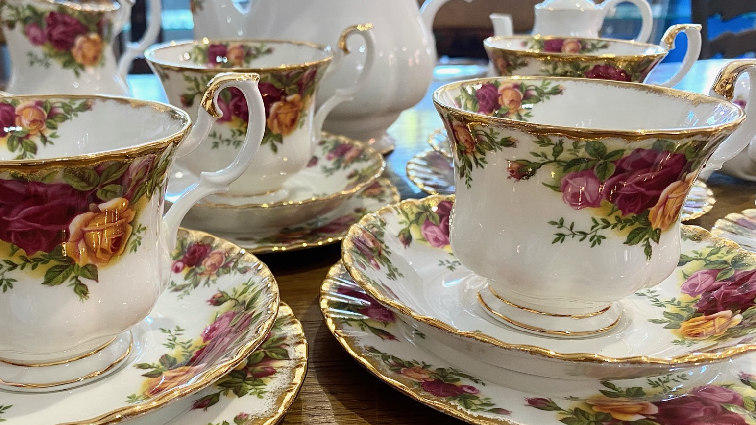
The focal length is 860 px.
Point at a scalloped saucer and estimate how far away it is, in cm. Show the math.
Pixel: (294, 196)
Edge pixels: (185, 223), (382, 162)
Size in pixels = sqrt((382 - 185)^2 + (223 - 162)^2) = 206 px
Real size: about 9.0 cm
Depth = focal length * real size / size in pixels = 860 * 9.0 / 206 = 37.6 cm
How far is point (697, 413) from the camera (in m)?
0.247
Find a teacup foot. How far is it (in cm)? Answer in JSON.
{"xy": [56, 369], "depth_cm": 26.3}
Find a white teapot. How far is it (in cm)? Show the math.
Pixel: (576, 12)
Edge pixels: (492, 17), (650, 6)
Size in pixels = sqrt((650 - 492)^2 + (17 - 6)^2) = 158 px
Real size: about 8.8 cm
Depth = focal length * real size / size in pixels = 860 * 8.8 / 158 = 47.9 cm
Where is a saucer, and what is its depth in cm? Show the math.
Pixel: (443, 177)
Edge pixels: (406, 166), (714, 202)
Size in pixels = sqrt((714 - 406)^2 + (202 - 166)^2) = 310 px
Real size: about 14.6 cm
Depth = focal length * real size / size in pixels = 860 * 14.6 / 310 = 40.5 cm
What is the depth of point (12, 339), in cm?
25.2
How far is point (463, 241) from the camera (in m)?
0.285
